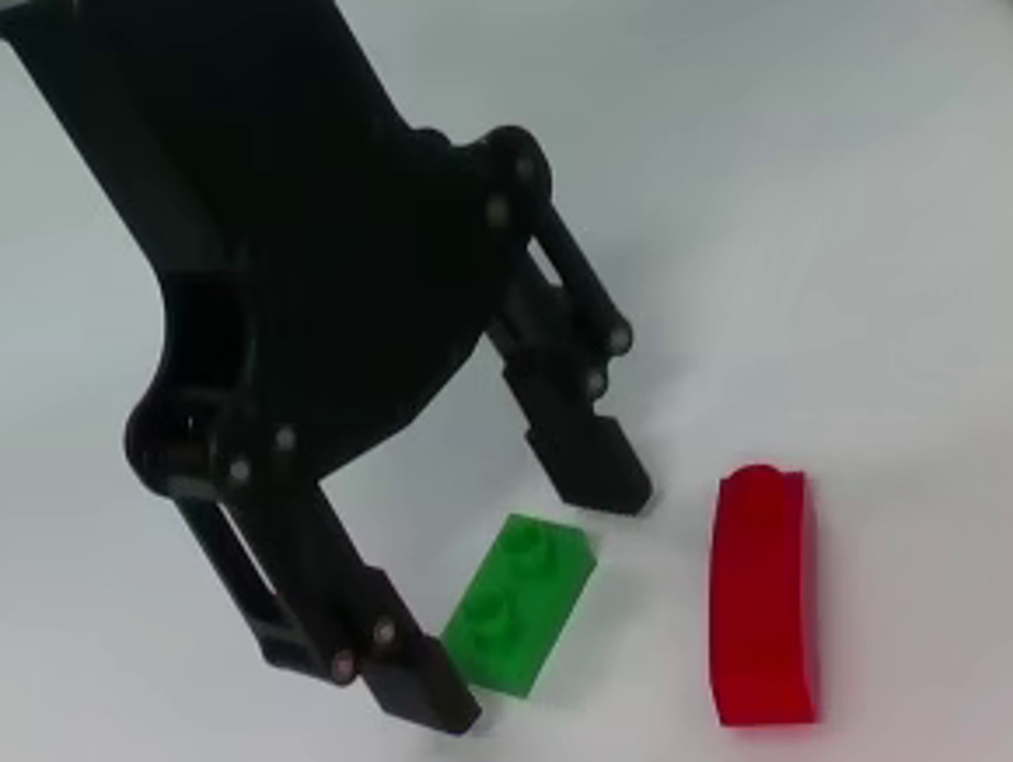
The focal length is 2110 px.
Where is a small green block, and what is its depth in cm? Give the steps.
Location: (518, 595)
Edge pixels: (474, 686), (561, 523)
Size in the image = √((561 − 474)² + (686 − 523)²) = 185 px
Actual size ≈ 3.4 cm
Depth = focal length × actual size / size in the image = 2110 × 3.4 / 185 = 38.8 cm
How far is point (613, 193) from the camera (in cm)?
46.6
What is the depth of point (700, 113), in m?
0.475
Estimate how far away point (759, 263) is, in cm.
43.3
